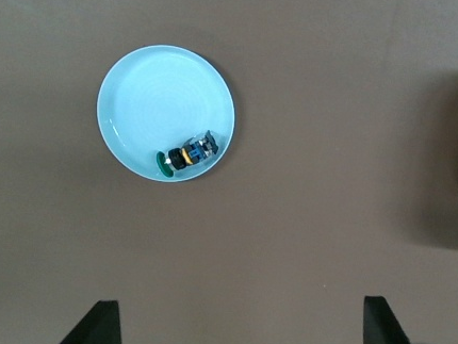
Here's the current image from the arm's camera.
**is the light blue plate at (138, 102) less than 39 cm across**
Yep

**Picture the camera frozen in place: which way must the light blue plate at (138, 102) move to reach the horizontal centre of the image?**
right

